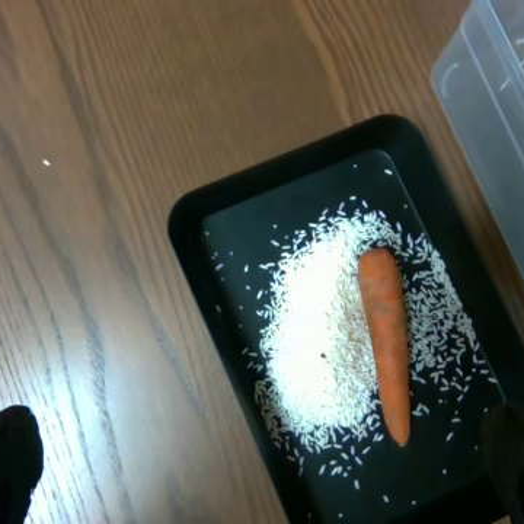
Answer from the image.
The black tray located at [261, 204] — depth? -> Approx. 35.4 centimetres.
The carrot located at [380, 278] — depth? -> Approx. 32.6 centimetres.
pointing line of jaws within 2 centimetres of the black tray located at [261, 204]
(Y/N) -> N.
what's the side-to-side gap from the fingers to the carrot located at [380, 278] -> Right by 8.3 centimetres.
